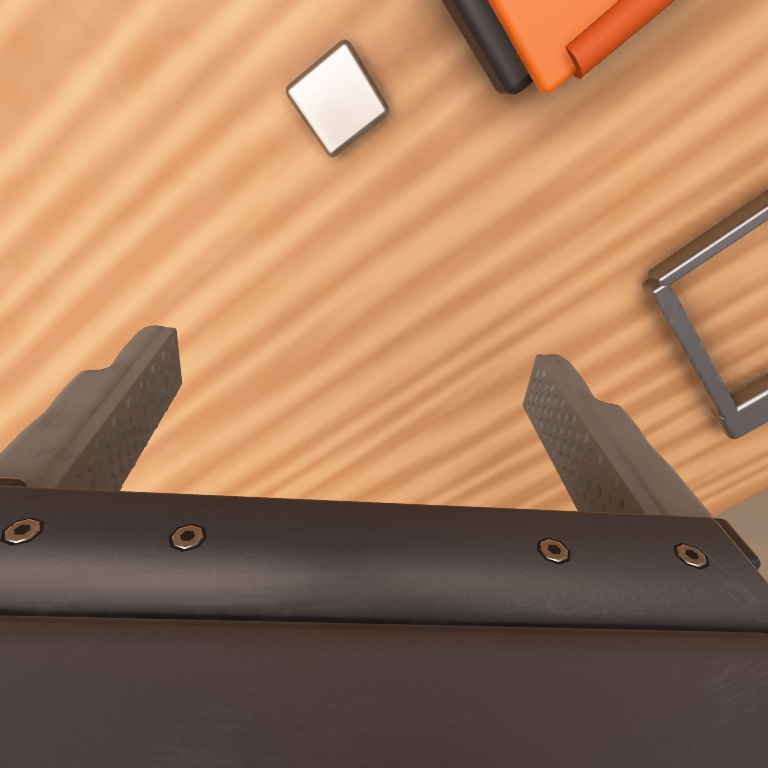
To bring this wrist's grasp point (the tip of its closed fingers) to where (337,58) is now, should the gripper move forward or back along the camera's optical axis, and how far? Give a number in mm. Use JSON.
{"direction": "forward", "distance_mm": 84}

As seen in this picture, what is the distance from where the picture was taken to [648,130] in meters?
0.28

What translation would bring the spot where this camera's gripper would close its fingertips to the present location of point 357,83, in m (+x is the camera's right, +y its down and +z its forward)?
(-0.005, -0.144, 0.090)

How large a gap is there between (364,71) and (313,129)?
0.121 ft

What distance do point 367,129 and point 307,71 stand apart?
0.04 meters

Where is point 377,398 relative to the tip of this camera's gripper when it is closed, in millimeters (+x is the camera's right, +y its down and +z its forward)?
(3, 15, 192)

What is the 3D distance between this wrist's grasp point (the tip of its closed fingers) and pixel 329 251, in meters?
0.16

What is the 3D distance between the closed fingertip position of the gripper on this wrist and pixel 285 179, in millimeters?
166

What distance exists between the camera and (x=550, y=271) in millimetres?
316

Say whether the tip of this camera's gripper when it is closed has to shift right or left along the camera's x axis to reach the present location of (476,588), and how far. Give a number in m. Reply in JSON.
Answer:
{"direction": "right", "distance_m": 0.020}

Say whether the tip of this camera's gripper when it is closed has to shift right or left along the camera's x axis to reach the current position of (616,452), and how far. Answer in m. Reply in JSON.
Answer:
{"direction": "right", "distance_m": 0.062}

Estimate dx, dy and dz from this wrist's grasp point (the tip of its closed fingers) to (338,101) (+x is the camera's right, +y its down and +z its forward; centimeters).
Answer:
(-1.5, -13.7, 9.3)

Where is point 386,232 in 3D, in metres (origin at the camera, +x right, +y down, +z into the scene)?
(0.001, -0.088, 0.299)

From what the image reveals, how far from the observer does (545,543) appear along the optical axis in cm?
7.3

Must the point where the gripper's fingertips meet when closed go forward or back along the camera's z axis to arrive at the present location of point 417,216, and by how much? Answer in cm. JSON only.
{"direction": "forward", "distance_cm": 13.1}

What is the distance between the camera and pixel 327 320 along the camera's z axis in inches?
12.78

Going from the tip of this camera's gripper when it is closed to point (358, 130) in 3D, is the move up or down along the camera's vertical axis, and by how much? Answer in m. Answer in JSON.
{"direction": "up", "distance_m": 0.126}

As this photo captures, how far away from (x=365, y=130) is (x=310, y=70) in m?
0.04

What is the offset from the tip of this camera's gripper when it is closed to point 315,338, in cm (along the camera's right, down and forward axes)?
(-3.6, -2.4, 16.7)

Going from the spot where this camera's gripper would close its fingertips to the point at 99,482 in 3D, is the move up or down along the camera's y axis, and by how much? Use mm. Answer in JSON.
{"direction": "down", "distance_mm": 26}
